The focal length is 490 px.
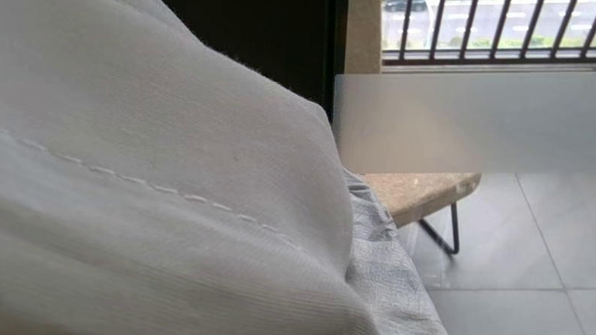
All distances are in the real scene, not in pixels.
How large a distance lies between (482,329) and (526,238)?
1.296 ft

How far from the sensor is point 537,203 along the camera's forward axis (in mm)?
1768

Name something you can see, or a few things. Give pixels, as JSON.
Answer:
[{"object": "white sheer curtain", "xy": [69, 185]}]

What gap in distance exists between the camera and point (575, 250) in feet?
5.334

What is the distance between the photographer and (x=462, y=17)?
1819 mm

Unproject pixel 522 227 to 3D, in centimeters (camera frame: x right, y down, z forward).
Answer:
(77.6, 21.0, 170.4)

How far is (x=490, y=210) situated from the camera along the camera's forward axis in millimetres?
1758

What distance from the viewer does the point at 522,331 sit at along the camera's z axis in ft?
4.724

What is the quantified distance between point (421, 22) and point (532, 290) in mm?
993

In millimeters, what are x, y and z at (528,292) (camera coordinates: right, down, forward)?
(725, 394, 1530)

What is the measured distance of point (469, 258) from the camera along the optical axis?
162.5 cm

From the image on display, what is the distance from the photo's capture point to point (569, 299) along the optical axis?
1.507 m

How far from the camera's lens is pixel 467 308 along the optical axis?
1.497 m
